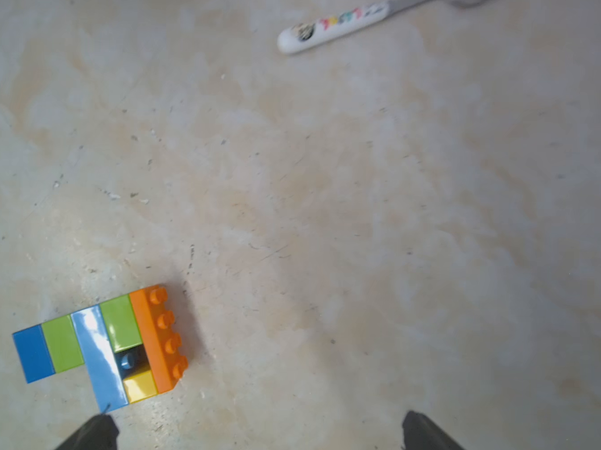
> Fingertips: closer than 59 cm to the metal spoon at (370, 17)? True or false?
True
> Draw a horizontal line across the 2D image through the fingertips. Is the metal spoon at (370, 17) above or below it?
Above
